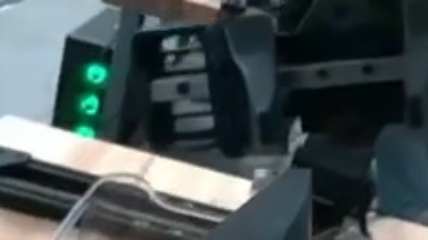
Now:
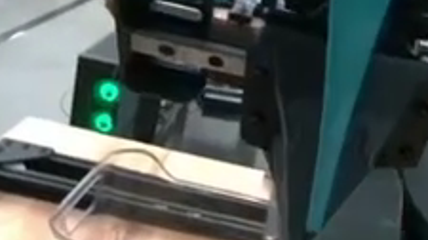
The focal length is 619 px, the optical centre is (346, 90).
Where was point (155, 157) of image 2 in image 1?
[137, 164]
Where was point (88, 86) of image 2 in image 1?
[75, 68]
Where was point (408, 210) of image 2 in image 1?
on the gripper
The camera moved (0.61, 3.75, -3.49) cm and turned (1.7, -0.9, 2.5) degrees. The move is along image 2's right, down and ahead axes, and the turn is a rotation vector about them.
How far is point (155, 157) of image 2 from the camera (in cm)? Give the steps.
Same point in image 1: (137, 164)
Lens distortion: small
Corrected for the turn = (137, 164) rotated by (-1.7, 0.9, -2.5) degrees = (151, 191)
Disparity in y = 191 − 157 = 34 px
Pixels from centre = 191 − 90 = 101 px
Depth = (focal length × move down − pixels from centre × move ahead) / disparity = (619 × 3.75 − 101 × (-3.49)) / 34 = (2321.25 − (-352.49)) / 34 = 2673.74 / 34 = 78.6 cm
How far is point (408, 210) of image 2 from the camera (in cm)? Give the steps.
Same point in image 1: it moves with the camera, so can't triangulate
Depth by eye ≈ 8.9 cm
